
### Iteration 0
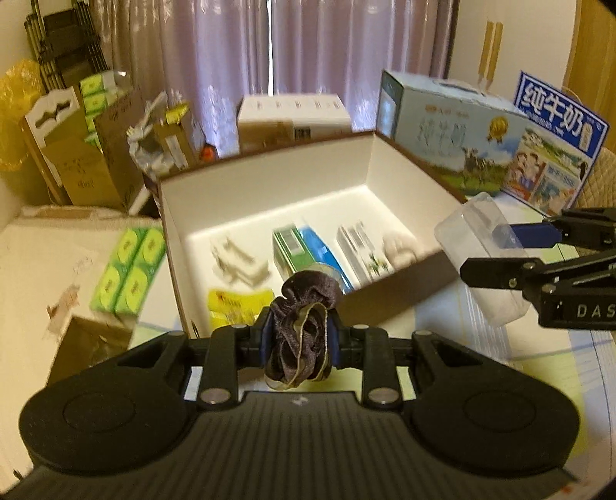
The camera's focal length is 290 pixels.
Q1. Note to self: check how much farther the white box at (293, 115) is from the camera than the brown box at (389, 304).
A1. Roughly 12.8 cm farther from the camera.

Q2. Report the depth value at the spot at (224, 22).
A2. Approximately 101.5 cm.

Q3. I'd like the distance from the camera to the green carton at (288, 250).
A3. It's about 33.5 cm away.


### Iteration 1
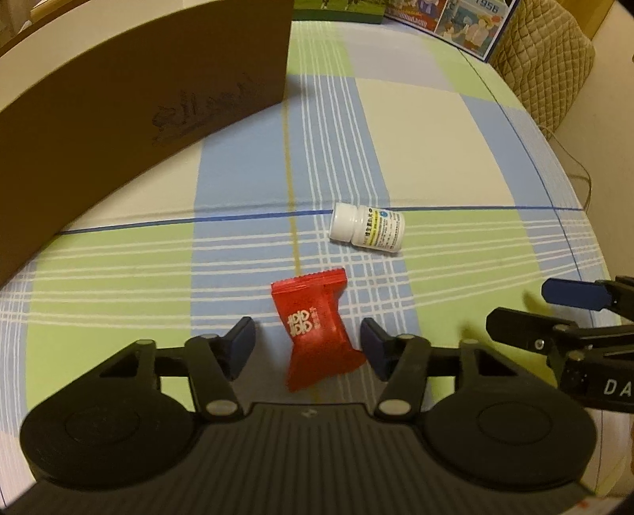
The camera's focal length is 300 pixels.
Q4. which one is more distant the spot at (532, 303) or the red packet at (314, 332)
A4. The spot at (532, 303) is farther.

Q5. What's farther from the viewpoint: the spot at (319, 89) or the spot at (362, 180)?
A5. Looks like the spot at (319, 89).


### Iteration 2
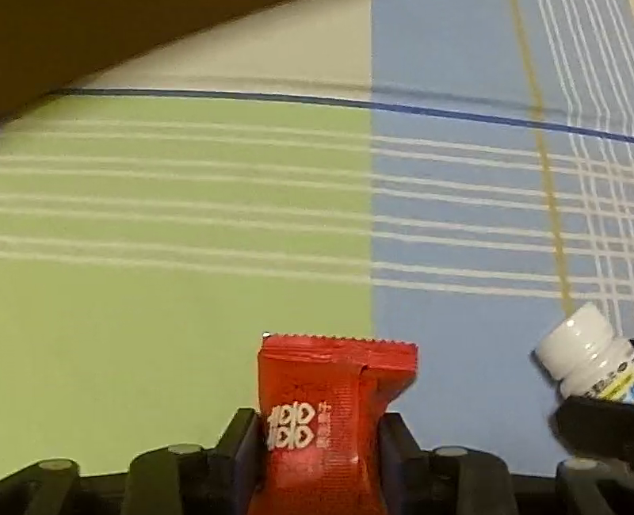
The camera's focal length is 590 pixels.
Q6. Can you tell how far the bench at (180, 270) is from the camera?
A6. Roughly 19.4 cm from the viewpoint.

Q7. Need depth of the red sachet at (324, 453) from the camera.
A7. Looks like 13.0 cm.

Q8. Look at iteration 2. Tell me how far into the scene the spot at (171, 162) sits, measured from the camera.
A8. The camera is 21.2 cm from the spot at (171, 162).

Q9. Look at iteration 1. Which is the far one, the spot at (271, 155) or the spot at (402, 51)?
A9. I think the spot at (402, 51).

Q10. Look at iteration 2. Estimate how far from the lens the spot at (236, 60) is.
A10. The camera is 23.5 cm from the spot at (236, 60).

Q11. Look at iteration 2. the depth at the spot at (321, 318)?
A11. About 19.0 cm.

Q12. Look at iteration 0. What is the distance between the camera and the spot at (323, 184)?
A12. It's 47.1 cm away.

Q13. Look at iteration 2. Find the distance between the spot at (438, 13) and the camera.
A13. The spot at (438, 13) sits about 25.6 cm away.

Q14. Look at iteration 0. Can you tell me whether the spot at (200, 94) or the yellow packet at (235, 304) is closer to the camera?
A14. The yellow packet at (235, 304) is in front.

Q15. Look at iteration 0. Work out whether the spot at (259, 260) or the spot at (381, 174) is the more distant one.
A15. It would be the spot at (381, 174).

